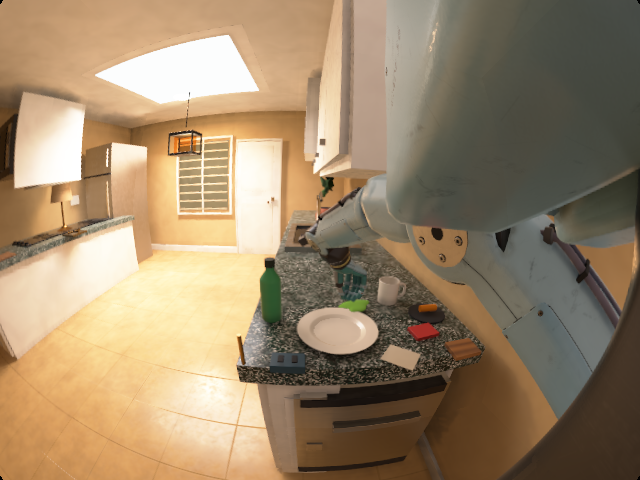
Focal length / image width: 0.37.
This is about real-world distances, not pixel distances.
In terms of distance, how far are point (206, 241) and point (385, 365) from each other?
4.528 m

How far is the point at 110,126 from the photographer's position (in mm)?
2999

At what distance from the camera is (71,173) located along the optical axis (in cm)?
170.4

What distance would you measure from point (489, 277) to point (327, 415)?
0.733m

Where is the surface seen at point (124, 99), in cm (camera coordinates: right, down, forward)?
(-277.4, -199.4, 216.8)

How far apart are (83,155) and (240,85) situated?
3.066 metres

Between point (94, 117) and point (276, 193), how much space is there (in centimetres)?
376.9

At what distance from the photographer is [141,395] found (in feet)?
3.623

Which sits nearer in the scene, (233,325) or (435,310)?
(435,310)

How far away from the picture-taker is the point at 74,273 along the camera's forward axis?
1763mm

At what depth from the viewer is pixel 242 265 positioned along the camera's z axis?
379.5cm

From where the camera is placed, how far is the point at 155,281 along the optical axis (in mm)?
2889

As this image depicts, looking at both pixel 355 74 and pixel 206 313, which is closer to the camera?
pixel 355 74

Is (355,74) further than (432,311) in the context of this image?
No

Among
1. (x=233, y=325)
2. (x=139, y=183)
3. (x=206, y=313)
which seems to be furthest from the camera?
(x=139, y=183)

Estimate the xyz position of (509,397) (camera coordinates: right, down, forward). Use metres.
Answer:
(0.647, 0.538, 0.506)

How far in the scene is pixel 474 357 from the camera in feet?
1.987

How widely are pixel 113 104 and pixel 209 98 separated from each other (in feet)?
5.169

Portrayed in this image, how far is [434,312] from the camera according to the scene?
824mm

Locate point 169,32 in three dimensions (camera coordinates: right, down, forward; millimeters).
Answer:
(-1210, -1669, 1128)

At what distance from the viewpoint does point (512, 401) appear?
48.6 centimetres

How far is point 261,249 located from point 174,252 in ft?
6.043

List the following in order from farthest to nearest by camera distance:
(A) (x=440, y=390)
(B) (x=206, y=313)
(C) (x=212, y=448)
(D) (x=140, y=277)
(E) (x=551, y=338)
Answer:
1. (D) (x=140, y=277)
2. (B) (x=206, y=313)
3. (C) (x=212, y=448)
4. (A) (x=440, y=390)
5. (E) (x=551, y=338)
